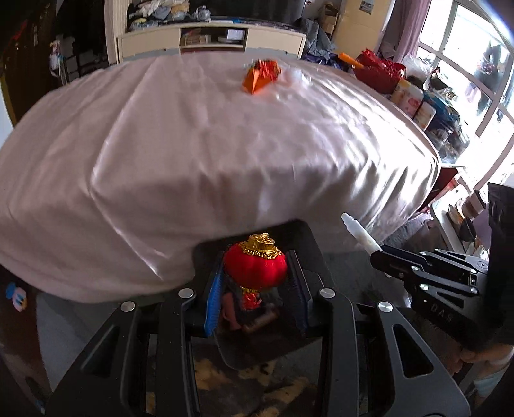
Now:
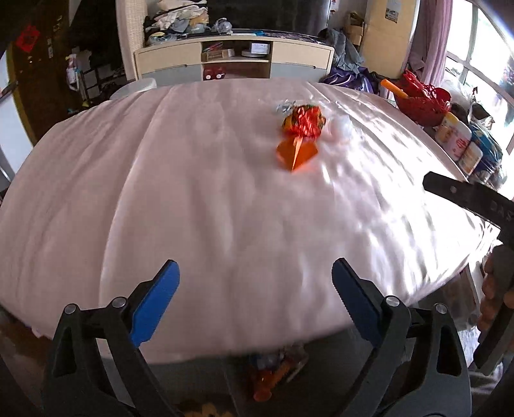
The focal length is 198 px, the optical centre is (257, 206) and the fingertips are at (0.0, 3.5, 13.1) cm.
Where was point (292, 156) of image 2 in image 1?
[252, 83]
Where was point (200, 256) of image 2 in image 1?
[184, 127]
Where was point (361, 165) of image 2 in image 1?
[309, 97]
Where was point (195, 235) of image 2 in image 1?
[181, 119]
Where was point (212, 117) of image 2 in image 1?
[193, 71]
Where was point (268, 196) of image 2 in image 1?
[234, 103]
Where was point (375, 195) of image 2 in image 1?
[318, 110]
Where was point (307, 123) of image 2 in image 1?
[266, 69]
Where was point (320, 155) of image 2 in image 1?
[275, 89]
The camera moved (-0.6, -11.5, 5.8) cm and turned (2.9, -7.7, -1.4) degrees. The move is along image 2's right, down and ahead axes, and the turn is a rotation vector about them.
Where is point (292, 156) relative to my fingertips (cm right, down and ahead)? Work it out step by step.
Match in image 1: (252, 83)
Lens distortion: too large to triangulate
Depth ~ 20.5 cm
Right of the camera ~ 3.7 cm
Down from the camera ~ -5.4 cm
Offset = (right, down, depth) - fingertips = (3.7, -5.4, 20.5) - (0.0, 3.5, 13.1) = (3.7, -8.9, 7.4) cm
Between the fingers? no
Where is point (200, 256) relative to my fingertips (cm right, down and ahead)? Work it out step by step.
Match in image 1: (184, 127)
Lens distortion: too large to triangulate
Depth ~ 14.4 cm
Right of the camera ~ -4.4 cm
Down from the camera ~ 3.8 cm
Offset = (right, down, depth) - fingertips = (-4.4, 3.8, 14.4) - (0.0, 3.5, 13.1) = (-4.4, 0.3, 1.3) cm
Between the fingers? maybe
